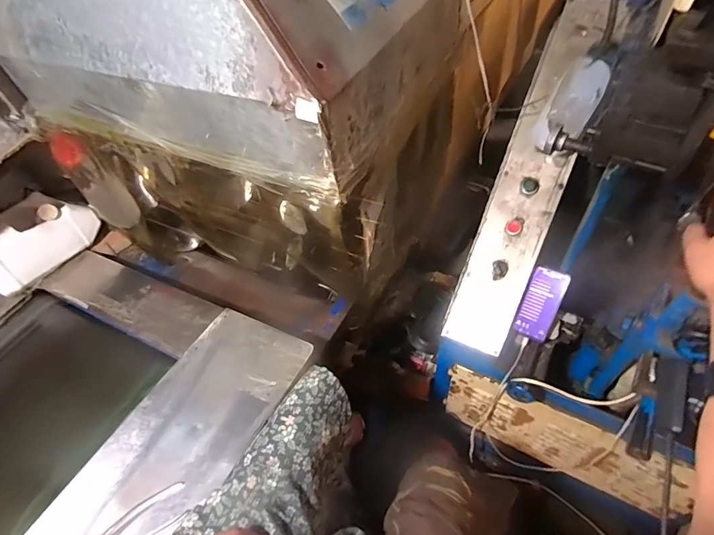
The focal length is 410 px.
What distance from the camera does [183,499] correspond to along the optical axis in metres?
0.61

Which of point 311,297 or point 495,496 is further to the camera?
point 495,496

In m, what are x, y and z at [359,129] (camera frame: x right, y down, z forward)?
(0.005, -0.203, 0.610)

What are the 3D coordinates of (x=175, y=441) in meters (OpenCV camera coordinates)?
(-0.295, 0.286, 0.663)

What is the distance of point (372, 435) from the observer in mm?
1208

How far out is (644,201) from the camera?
896mm

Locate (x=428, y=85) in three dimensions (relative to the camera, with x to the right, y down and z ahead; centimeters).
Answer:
(13.6, -34.2, 78.2)

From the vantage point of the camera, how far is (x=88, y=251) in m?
1.03

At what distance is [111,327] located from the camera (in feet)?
2.82

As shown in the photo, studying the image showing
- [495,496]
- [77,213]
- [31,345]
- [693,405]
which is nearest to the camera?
[693,405]

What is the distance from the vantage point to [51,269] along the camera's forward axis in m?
0.98

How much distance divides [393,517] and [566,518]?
2.775ft

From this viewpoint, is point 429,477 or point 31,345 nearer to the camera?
point 429,477

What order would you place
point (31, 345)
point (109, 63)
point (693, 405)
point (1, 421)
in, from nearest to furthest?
point (693, 405) < point (109, 63) < point (1, 421) < point (31, 345)

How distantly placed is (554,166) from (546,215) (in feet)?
0.32

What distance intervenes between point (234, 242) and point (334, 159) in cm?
48.4

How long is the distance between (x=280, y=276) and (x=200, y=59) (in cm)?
53.5

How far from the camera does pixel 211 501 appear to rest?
572 mm

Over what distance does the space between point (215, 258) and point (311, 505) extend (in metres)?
0.65

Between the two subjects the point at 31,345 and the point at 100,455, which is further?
the point at 31,345

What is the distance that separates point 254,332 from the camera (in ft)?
2.63

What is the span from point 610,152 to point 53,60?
894 millimetres

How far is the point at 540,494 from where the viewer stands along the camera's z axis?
4.379 ft
